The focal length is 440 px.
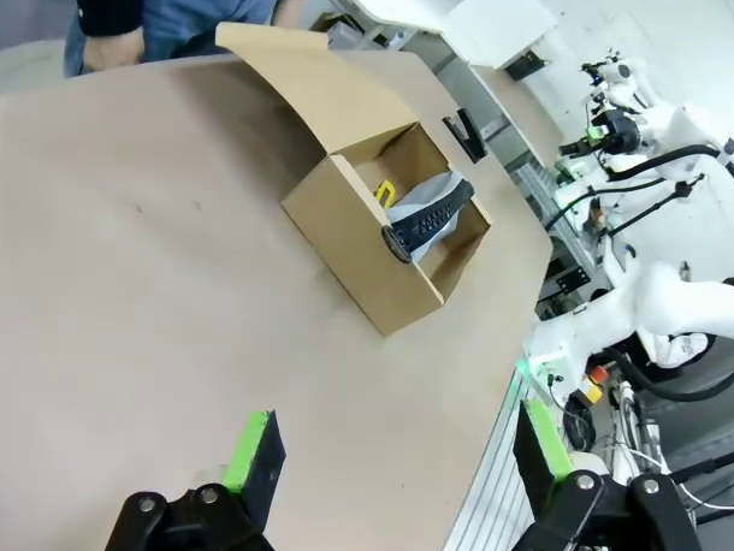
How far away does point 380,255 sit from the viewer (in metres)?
0.416

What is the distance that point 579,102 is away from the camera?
2.747 m

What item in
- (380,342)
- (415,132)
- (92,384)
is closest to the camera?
(92,384)

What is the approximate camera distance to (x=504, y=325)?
662mm

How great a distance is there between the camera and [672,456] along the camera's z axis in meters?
2.508

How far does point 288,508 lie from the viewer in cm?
30.8

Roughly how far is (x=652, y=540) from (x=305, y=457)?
311 mm

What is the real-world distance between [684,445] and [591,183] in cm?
236.5

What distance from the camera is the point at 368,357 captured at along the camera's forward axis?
0.440 metres

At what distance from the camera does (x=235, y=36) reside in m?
0.410

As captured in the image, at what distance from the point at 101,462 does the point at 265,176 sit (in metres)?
0.324

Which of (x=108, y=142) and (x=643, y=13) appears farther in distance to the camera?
(x=643, y=13)

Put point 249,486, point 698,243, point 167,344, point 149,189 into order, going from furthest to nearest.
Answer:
point 698,243 > point 149,189 > point 167,344 > point 249,486

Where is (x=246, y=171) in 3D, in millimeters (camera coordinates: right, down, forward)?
(-126, -109, 437)

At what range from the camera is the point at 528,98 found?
2.322 m

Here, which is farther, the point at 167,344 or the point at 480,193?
the point at 480,193

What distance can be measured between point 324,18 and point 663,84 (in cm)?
232.5

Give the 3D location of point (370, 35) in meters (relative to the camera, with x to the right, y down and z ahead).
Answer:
(0.010, -0.738, 1.206)

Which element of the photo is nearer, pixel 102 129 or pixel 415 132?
pixel 102 129

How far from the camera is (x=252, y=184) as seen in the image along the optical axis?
43.5cm

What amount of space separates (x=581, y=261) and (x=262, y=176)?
1.744m

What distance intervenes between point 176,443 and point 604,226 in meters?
2.306

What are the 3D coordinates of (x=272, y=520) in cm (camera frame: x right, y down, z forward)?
(-7.3, 18.9, 29.5)
